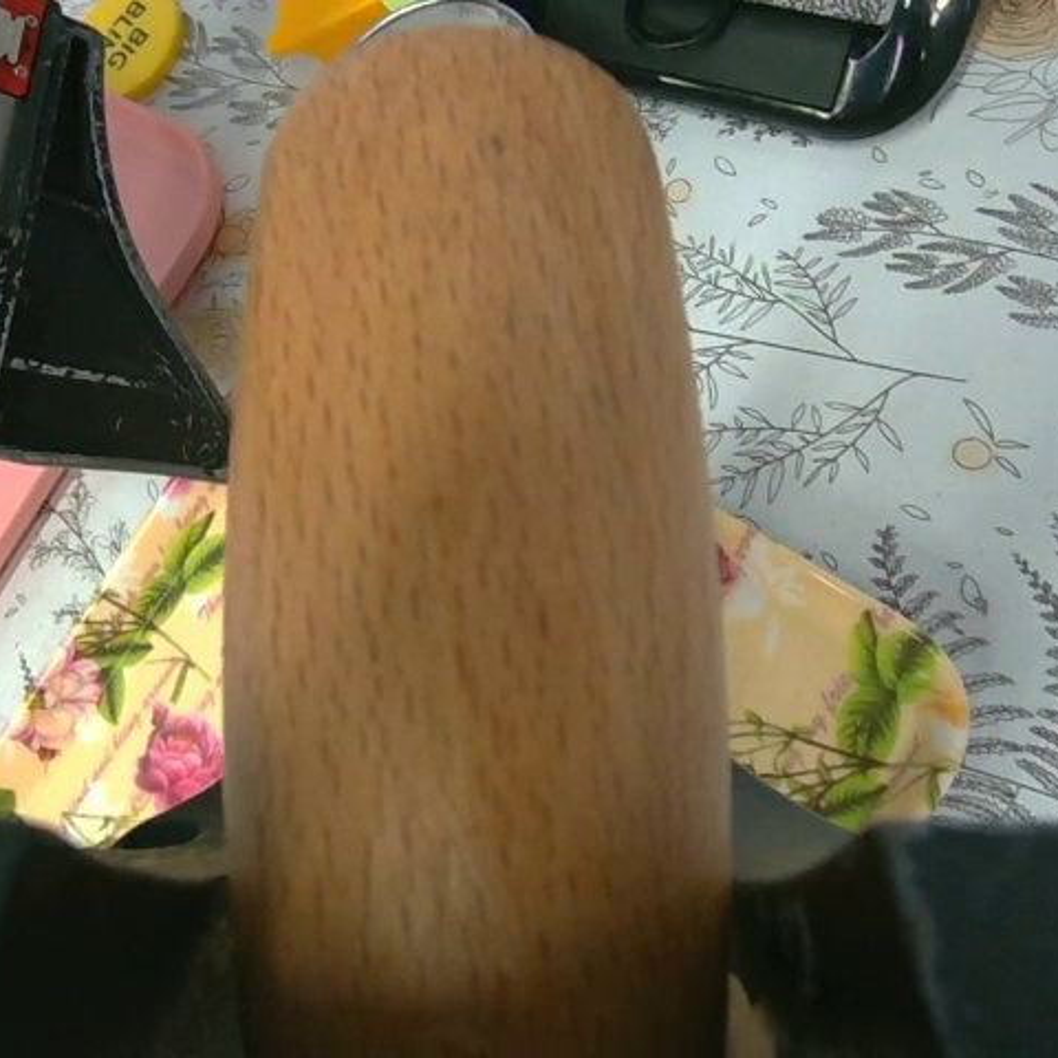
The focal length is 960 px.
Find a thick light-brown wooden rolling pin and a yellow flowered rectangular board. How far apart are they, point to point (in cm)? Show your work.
Thick light-brown wooden rolling pin: pixel (479, 781), depth ≈ 4.8 cm
Yellow flowered rectangular board: pixel (849, 706), depth ≈ 21.8 cm
Offset across the image ≈ 8.6 cm
Depth offset = 21.8 − 4.8 = 17.0 cm
Distance = √(offset across the image² + depth offset²) = √(8.6² + 17.0²) = 19.1 cm
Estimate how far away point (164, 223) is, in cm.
32.3
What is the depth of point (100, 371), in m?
0.241
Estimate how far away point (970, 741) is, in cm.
21.2
